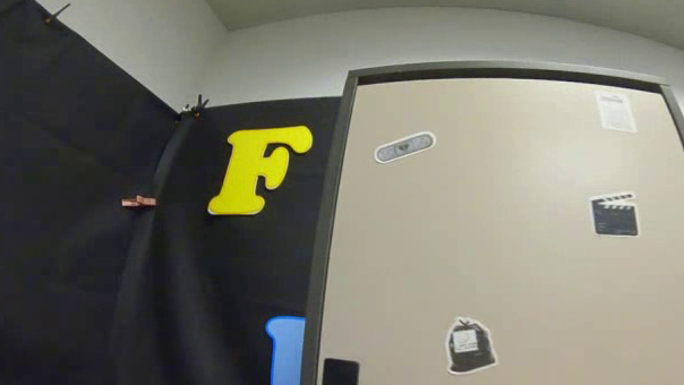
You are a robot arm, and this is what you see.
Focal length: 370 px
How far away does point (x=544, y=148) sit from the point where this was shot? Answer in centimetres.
28.1 centimetres, roughly.
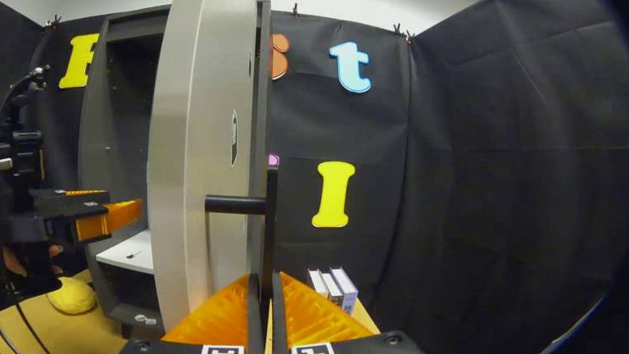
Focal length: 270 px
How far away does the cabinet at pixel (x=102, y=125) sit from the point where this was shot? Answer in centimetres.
40.5 centimetres, roughly.
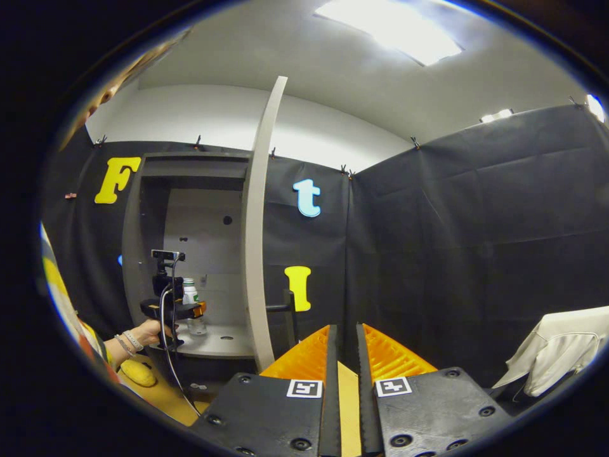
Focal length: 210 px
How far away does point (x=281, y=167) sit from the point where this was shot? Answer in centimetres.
109.8 centimetres, roughly.
